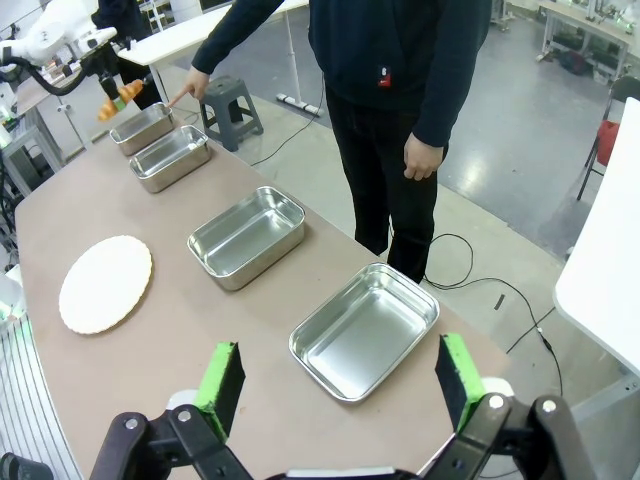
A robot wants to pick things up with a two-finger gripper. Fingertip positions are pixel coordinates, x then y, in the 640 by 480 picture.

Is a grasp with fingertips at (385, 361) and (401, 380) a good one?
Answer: Yes

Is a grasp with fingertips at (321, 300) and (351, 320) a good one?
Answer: Yes

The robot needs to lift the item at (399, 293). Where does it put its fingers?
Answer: [[335, 286], [358, 315]]

